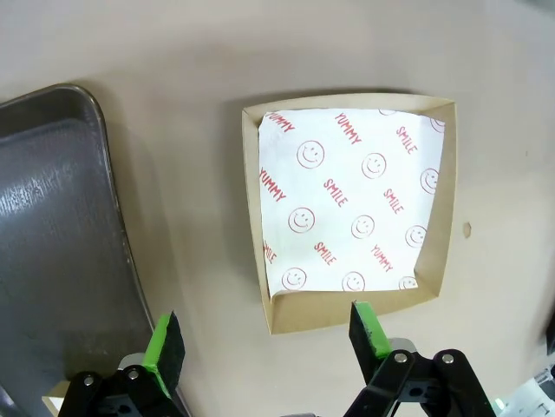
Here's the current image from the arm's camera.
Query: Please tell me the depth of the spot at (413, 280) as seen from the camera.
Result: That's 225 mm.
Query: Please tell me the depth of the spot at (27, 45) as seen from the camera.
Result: That's 143 mm.
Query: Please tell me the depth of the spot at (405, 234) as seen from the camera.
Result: That's 216 mm.
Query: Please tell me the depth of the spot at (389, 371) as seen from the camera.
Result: That's 91 mm.
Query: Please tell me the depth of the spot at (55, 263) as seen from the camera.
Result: That's 188 mm.
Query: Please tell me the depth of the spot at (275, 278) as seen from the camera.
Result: That's 215 mm.
